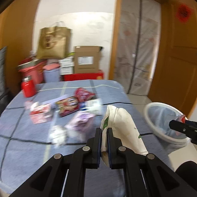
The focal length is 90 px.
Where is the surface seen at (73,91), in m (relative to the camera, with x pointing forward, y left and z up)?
(0.443, 0.122, 0.036)

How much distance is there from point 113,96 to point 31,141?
1.164ft

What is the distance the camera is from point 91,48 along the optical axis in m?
0.772

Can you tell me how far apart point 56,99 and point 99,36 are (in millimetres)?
886

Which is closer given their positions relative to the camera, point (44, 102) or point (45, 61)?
point (44, 102)

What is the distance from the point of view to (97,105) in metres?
0.268

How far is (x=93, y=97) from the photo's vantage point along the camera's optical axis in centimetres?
33.4

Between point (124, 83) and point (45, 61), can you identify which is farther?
point (124, 83)

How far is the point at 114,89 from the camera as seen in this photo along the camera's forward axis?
1.551 feet

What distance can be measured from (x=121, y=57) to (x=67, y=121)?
1.260m

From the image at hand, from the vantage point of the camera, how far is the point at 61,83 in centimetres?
53.9

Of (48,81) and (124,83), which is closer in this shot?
(48,81)

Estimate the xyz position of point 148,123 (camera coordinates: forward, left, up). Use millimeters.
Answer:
(272, -166, -83)

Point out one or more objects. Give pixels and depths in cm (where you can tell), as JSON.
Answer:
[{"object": "wooden door", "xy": [181, 60]}, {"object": "blue table", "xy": [14, 145]}, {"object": "white paper bag", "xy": [121, 124], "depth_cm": 13.0}, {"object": "red jar", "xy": [28, 88], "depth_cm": 37.7}, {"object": "crumpled tissue", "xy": [57, 133], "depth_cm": 18.6}]

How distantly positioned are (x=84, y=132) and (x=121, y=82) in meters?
1.363

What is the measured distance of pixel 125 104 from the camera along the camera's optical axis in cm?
36.1

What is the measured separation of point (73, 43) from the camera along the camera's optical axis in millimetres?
866

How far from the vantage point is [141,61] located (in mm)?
1286
